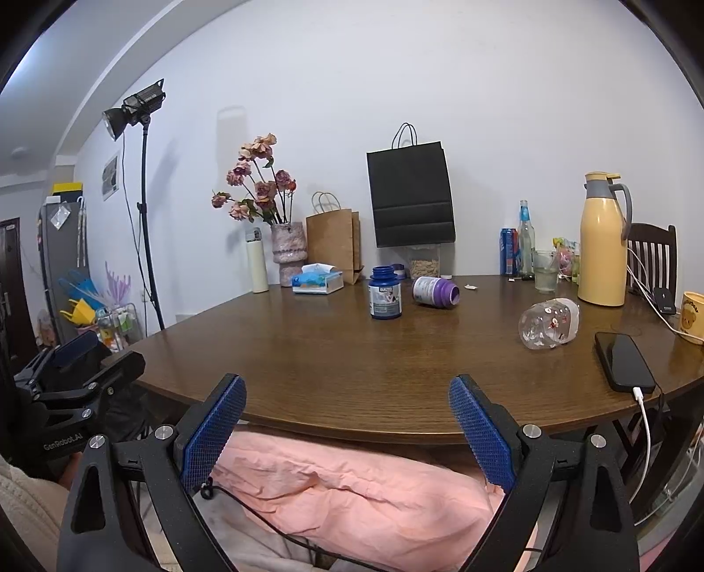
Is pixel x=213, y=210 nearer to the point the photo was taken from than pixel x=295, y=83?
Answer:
No
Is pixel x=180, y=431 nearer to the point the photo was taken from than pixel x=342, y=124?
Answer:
Yes
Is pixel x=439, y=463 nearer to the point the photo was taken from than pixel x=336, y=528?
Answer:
No
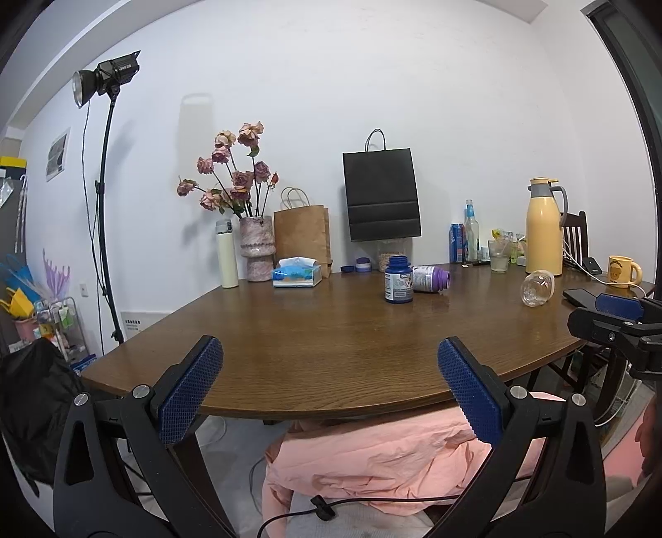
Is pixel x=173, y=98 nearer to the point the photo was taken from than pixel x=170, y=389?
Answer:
No
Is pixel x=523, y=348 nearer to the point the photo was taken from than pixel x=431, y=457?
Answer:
No
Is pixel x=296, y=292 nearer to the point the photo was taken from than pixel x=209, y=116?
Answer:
Yes
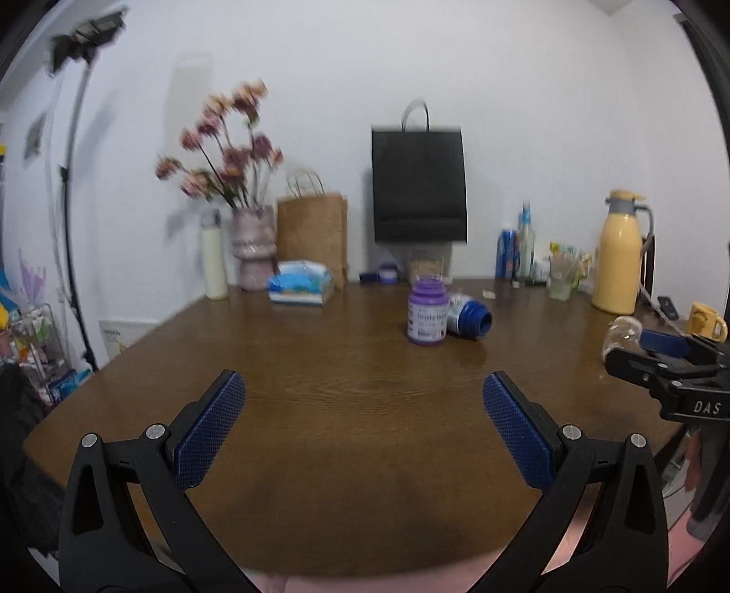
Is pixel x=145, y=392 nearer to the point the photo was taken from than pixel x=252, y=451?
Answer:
No
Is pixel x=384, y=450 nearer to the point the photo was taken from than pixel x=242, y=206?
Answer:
Yes
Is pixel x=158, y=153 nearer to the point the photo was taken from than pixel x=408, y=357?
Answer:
No
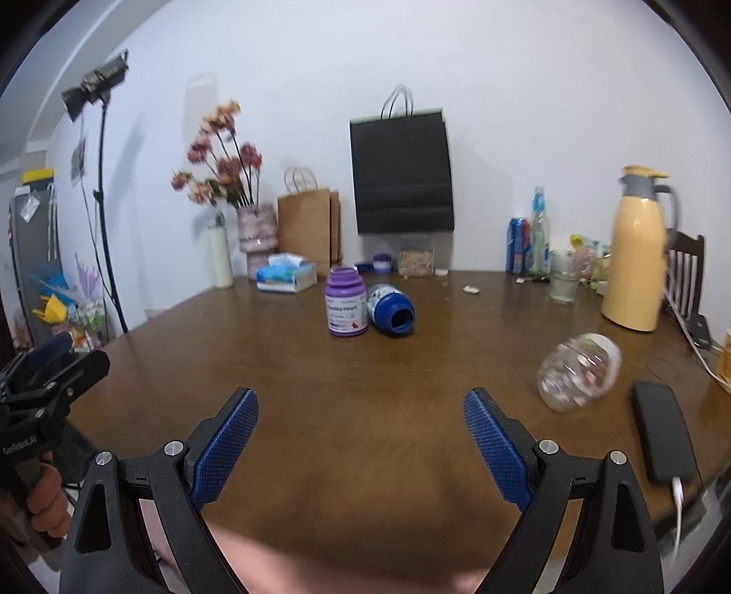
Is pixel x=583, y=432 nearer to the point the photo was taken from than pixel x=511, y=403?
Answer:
Yes
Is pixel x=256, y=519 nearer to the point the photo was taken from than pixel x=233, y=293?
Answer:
Yes
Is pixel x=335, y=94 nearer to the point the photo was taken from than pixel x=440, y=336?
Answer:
No
